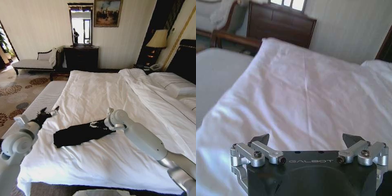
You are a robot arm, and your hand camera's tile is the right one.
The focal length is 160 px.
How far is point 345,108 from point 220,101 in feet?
1.623

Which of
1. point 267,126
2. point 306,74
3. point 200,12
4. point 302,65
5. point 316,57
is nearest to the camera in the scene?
point 267,126

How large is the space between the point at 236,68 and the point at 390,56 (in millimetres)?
3272

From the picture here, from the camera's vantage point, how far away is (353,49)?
3.408 metres

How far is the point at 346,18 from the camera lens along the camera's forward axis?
3.137 metres

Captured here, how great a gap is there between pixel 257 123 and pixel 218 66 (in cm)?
86.4

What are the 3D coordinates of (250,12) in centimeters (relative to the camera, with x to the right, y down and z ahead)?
(-72.4, -142.1, 270.3)

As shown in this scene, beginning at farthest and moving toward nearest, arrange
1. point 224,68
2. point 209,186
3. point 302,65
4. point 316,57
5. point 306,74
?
point 316,57 → point 224,68 → point 302,65 → point 306,74 → point 209,186

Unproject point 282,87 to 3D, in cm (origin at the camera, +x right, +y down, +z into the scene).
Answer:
(-5.0, -4.3, 70.1)

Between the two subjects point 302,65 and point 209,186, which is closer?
point 209,186

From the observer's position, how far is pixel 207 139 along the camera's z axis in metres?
0.367

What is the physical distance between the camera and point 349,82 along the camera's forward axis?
994 millimetres

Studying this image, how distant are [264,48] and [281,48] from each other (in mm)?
129

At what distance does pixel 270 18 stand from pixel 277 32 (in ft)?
0.803

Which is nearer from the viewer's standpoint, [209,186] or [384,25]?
[209,186]

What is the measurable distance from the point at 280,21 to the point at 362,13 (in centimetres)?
162.7

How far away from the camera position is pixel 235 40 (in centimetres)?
152.4

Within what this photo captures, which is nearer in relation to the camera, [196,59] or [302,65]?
[302,65]

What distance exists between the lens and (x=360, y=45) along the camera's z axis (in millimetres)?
3367

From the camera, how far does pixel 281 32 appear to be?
2.850 meters

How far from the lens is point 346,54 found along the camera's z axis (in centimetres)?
346.4

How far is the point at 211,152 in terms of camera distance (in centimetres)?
34.2

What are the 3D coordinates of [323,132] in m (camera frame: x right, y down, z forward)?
(0.093, 0.107, 0.494)
